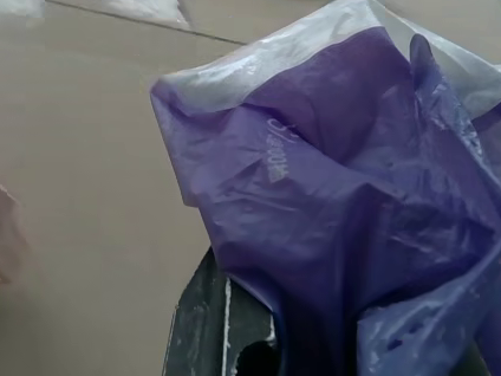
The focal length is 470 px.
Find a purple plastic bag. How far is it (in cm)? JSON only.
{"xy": [325, 133], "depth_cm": 8.5}
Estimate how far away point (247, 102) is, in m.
0.089
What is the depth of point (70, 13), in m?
0.268
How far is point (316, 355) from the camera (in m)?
0.064
